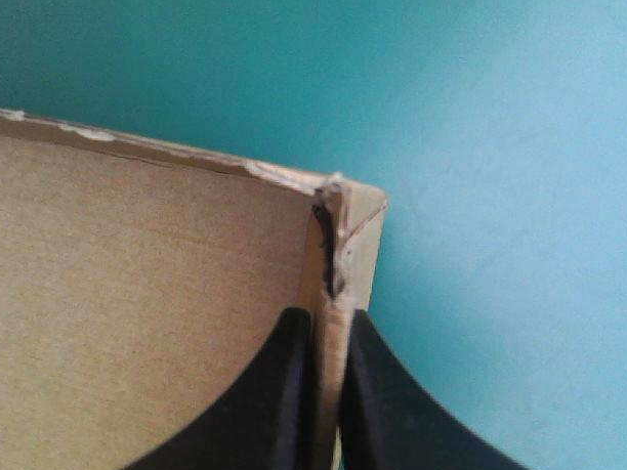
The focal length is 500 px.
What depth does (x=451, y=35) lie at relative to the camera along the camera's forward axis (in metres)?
0.236

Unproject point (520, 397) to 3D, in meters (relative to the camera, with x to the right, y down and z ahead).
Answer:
(0.088, 0.069, 0.219)

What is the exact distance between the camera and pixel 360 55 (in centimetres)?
24.1

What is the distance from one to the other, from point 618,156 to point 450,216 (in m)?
0.076

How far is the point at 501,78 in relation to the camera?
0.233 metres

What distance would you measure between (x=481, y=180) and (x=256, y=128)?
10.9 centimetres

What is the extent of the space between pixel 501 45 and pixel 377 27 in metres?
0.058

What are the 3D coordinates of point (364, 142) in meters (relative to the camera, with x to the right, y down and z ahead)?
(0.024, -0.044, 0.240)

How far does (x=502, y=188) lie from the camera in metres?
0.228

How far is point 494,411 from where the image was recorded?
22.1 cm

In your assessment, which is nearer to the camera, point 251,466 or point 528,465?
point 251,466

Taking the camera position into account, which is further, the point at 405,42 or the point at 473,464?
the point at 405,42

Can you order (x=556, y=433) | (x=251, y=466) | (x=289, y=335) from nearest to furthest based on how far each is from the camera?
(x=251, y=466) → (x=289, y=335) → (x=556, y=433)

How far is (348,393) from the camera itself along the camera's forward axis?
96 mm

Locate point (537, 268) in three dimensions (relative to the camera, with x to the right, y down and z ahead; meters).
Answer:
(0.098, 0.015, 0.222)

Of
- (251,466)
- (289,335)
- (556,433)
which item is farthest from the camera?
(556,433)

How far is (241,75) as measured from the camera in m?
0.250

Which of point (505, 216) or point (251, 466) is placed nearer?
point (251, 466)

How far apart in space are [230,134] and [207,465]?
20.3cm

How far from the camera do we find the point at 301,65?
245 millimetres

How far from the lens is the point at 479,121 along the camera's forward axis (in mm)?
232

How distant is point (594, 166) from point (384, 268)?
0.102 meters

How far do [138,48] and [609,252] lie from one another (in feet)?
0.799
